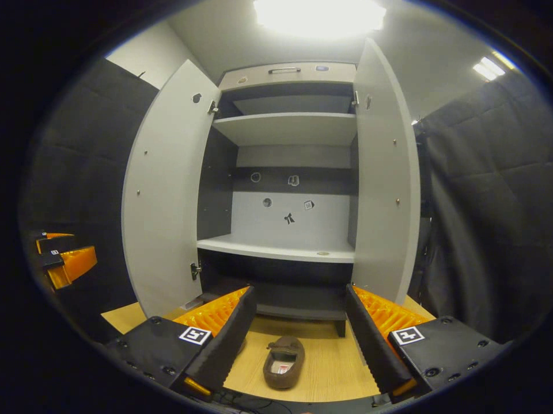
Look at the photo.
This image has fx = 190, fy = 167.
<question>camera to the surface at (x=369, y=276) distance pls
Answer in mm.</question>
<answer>I'd estimate 275 millimetres.</answer>
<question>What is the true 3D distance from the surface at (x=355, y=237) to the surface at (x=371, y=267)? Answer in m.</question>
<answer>Roughly 0.248 metres.</answer>
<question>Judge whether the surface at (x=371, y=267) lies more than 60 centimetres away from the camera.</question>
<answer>nope</answer>
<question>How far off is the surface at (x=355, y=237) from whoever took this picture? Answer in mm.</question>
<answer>Close to 512 millimetres.</answer>
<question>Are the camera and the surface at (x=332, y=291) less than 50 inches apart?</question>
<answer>yep</answer>
